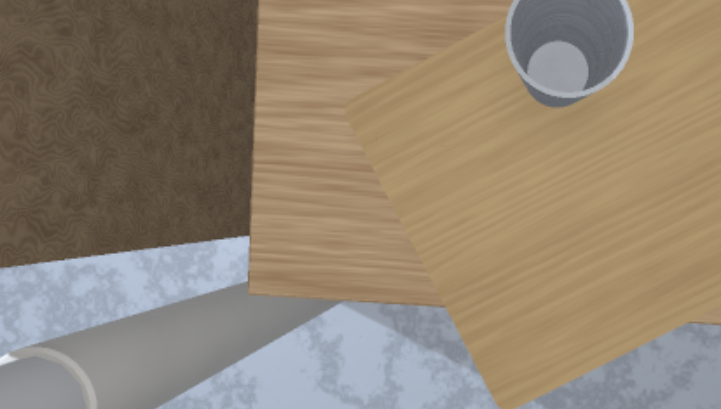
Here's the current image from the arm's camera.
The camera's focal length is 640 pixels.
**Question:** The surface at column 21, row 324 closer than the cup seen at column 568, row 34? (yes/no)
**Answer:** no

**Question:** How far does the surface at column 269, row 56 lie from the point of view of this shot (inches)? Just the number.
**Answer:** 20.2

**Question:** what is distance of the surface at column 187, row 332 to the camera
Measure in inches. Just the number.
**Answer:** 26.4

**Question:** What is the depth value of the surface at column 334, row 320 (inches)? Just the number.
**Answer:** 51.5

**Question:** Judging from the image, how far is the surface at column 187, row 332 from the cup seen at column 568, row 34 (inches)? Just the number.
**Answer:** 18.0

